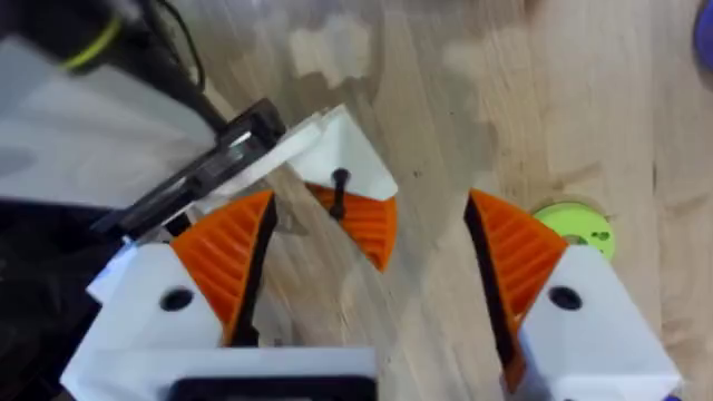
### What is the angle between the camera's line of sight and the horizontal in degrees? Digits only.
64

